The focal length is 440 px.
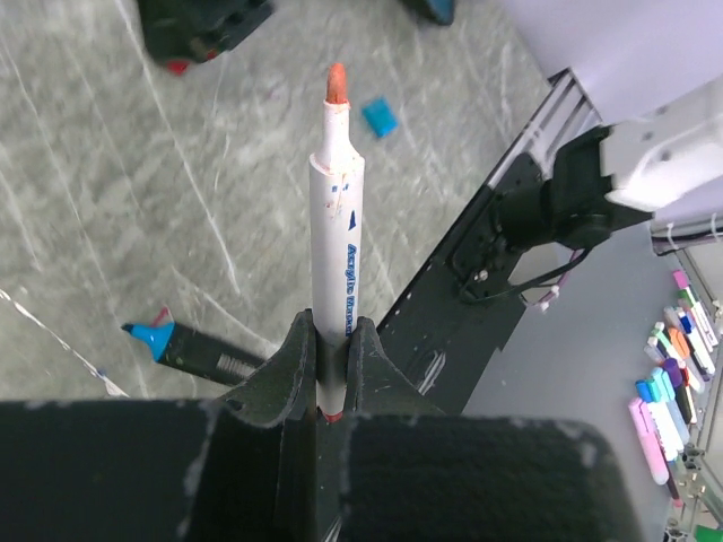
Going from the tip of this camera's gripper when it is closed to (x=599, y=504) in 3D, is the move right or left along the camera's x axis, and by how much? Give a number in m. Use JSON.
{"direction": "right", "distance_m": 0.023}

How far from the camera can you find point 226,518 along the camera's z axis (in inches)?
1.62

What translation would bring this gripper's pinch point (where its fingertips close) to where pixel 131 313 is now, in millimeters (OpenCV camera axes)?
(-140, 8, 131)

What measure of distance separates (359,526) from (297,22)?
42.9 cm

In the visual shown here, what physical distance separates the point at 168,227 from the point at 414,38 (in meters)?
0.325

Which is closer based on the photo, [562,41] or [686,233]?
[562,41]

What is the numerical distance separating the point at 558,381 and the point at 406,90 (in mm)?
357

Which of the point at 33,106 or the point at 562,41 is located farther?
the point at 562,41

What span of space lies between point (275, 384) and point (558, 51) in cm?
68.1

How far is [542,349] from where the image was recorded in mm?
490

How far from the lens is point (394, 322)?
0.389 m

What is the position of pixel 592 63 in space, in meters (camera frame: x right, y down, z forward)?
(0.316, -0.285, 0.594)

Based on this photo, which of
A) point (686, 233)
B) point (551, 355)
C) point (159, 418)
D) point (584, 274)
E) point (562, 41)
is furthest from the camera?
point (686, 233)

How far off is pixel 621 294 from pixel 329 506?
0.646m

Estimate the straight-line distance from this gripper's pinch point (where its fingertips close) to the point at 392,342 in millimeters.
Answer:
240

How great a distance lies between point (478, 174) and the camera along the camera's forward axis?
48.1 centimetres

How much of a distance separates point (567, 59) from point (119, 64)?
1.869 ft

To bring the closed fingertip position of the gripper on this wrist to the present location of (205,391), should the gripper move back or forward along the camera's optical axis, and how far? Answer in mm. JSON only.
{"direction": "forward", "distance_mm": 148}

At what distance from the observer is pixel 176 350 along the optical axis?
277 millimetres

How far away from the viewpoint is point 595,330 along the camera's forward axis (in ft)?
1.813

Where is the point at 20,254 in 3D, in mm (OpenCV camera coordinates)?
(-197, -11, 254)

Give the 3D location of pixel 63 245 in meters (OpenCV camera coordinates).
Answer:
(-0.180, -0.017, 0.266)

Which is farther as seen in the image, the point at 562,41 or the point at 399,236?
the point at 562,41

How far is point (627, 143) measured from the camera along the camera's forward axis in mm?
327

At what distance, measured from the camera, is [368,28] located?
1.399 ft

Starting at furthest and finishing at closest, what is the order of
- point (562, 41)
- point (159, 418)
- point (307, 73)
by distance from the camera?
1. point (562, 41)
2. point (307, 73)
3. point (159, 418)

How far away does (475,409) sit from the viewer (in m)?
0.421
